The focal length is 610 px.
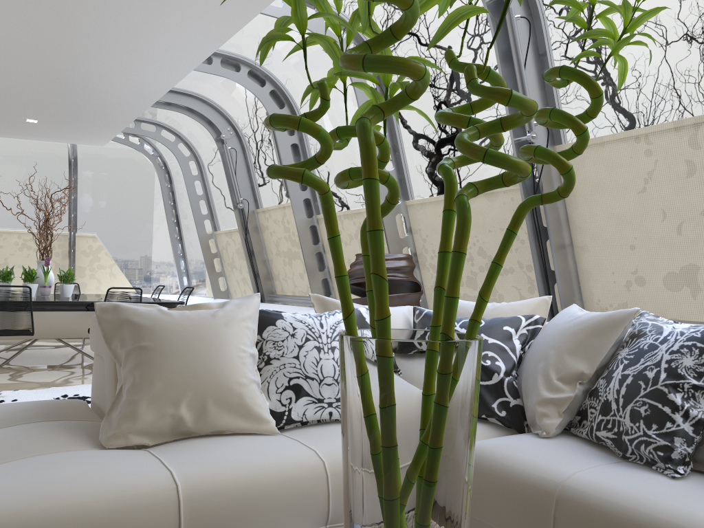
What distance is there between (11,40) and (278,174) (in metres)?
5.14

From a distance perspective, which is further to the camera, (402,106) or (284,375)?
(284,375)

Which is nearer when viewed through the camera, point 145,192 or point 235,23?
point 235,23

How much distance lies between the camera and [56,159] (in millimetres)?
9728

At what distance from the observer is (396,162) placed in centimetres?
527

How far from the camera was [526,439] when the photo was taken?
6.86 ft

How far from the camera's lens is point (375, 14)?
476cm

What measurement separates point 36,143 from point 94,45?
5.29m

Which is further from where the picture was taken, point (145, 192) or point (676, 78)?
point (145, 192)

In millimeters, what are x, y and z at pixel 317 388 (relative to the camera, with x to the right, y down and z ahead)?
(-125, 456, 2242)

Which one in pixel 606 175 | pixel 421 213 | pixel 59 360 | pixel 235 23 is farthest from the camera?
pixel 59 360

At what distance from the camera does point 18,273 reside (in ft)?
32.7

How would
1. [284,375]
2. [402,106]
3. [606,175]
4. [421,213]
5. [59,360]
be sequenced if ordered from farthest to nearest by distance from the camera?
[59,360], [421,213], [606,175], [284,375], [402,106]

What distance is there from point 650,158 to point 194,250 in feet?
26.6

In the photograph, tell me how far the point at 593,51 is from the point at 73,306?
6.29 m

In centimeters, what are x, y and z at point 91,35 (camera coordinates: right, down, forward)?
(-204, -179, 478)

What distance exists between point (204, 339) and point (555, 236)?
2614 mm

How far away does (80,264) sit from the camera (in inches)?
403

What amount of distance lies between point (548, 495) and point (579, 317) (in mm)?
765

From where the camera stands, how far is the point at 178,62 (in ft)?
17.5

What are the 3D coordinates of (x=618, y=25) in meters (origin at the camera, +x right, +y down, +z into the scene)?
(1.50, -1.35, 3.43)

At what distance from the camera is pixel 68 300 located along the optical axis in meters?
6.25

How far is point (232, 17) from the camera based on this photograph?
4.39 metres
